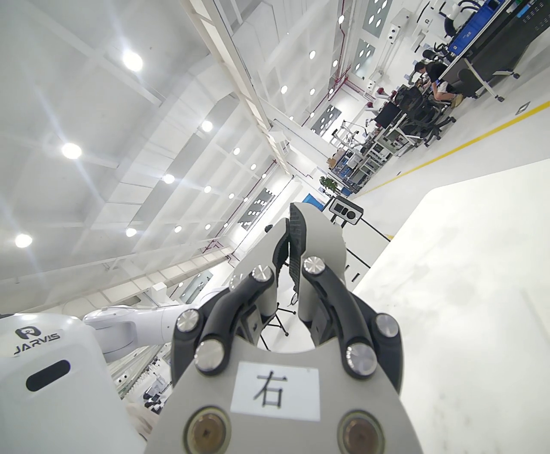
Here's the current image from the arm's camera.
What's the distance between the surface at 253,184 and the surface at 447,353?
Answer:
627.3 centimetres
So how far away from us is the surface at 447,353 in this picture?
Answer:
24.1 centimetres
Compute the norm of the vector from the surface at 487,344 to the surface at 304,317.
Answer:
26.8 centimetres
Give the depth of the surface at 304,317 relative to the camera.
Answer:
9.2 centimetres
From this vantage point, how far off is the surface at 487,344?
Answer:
20.5 centimetres
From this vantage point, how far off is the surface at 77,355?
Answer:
33.2 centimetres
